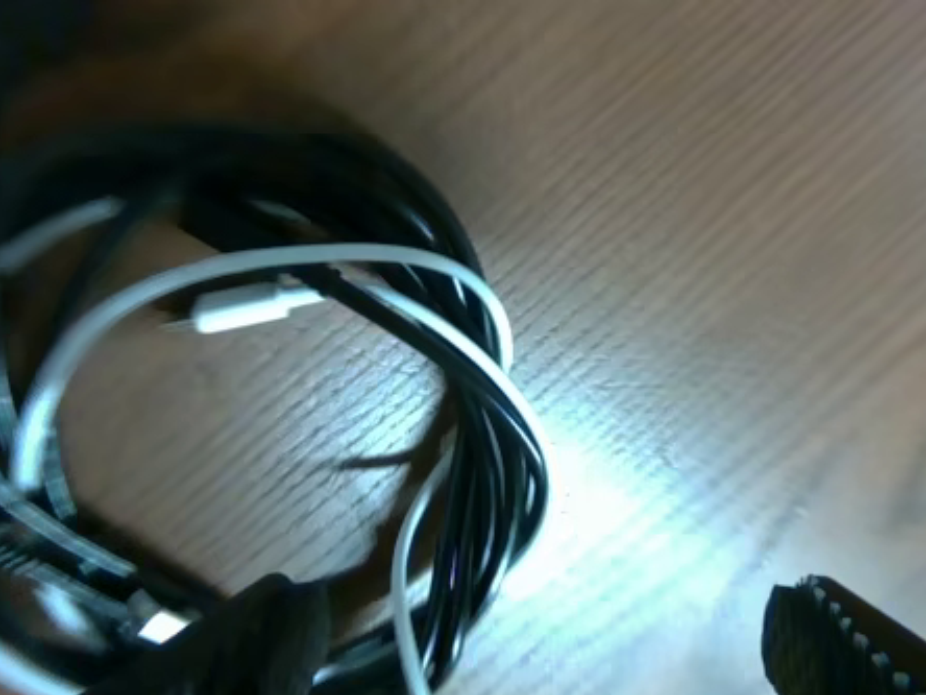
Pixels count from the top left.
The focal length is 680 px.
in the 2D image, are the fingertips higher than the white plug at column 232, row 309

No.

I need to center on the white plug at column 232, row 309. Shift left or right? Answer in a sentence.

Compared with the jaws, the white plug at column 232, row 309 is off to the left.

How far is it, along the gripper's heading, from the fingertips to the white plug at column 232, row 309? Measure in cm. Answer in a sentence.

Depth-wise, along the approach, the white plug at column 232, row 309 lies in front of the fingers by 5.3 cm.

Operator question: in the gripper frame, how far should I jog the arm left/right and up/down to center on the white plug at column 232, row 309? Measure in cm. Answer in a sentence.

The alignment correction needed for the white plug at column 232, row 309 in the tool frame is 6.1 cm to the left and 2.6 cm up.

